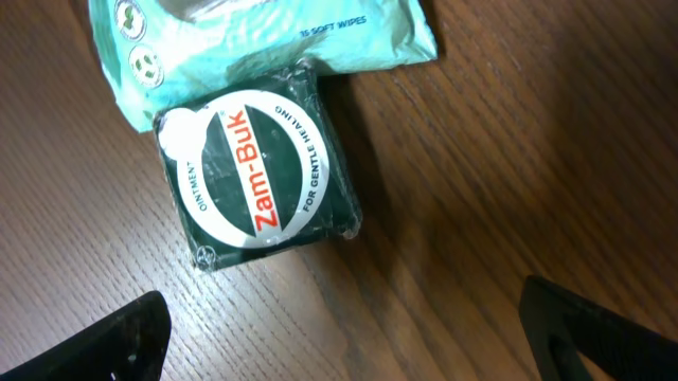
- Is a gripper opening of 2in too small to fit around the green packet at column 250, row 148?
- yes
- Does the teal packet at column 182, row 48 need to be pushed right or left to be horizontally centred in the photo?
- right
- Ignoring horizontal offset, is the green packet at column 250, row 148 down or up from the teal packet at column 182, row 48 in the frame?
- down
